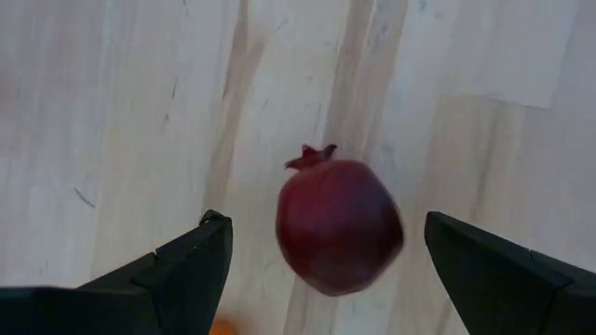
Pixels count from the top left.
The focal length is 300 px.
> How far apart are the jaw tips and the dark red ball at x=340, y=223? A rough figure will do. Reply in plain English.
Right now, the dark red ball at x=340, y=223 is 2 centimetres from the gripper tips.
